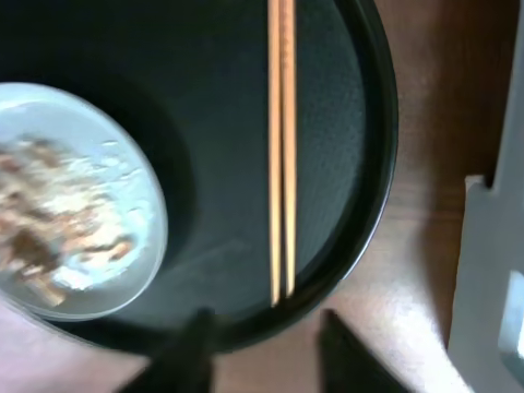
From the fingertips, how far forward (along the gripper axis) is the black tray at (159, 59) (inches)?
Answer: 7.3
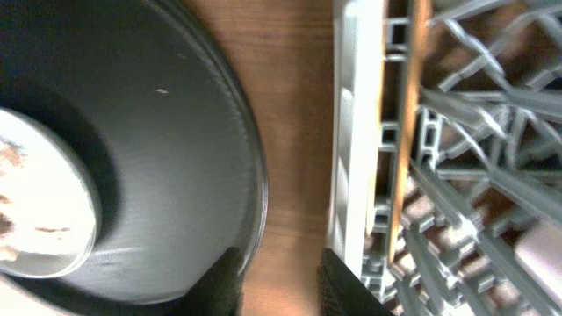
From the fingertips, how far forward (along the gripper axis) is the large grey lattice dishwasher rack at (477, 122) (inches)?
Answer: 2.2
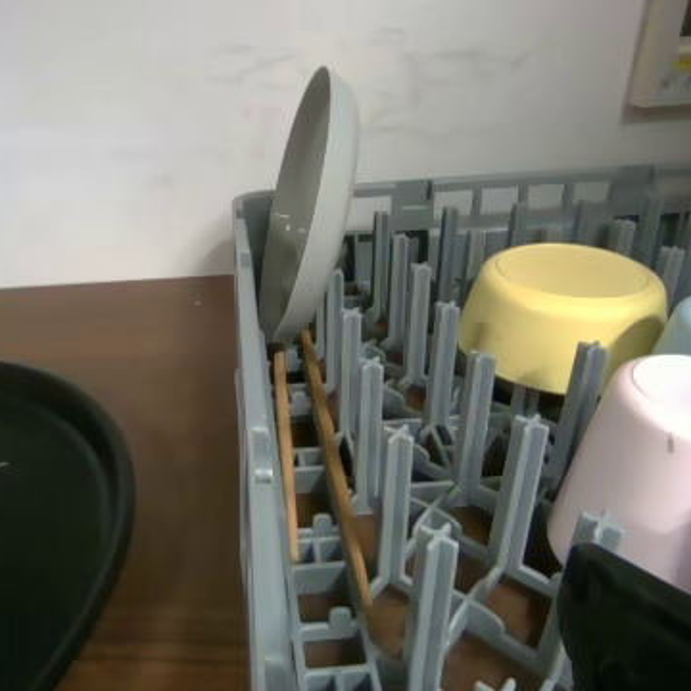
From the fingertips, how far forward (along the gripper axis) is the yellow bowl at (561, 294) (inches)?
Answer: 9.4
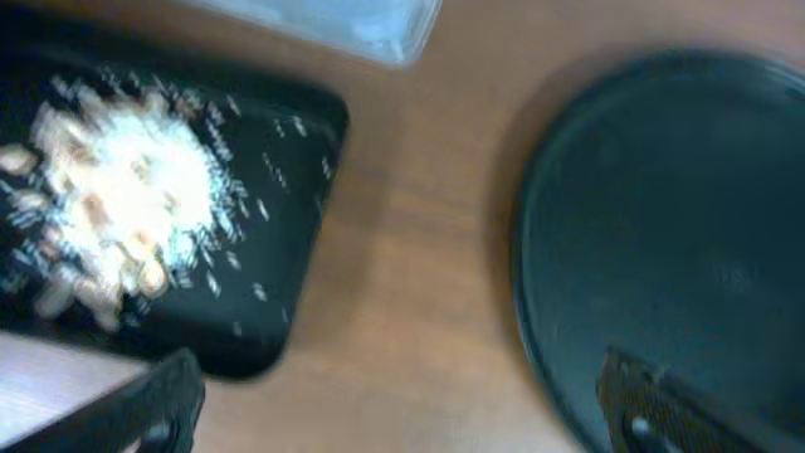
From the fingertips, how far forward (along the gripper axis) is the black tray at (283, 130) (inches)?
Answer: 8.7
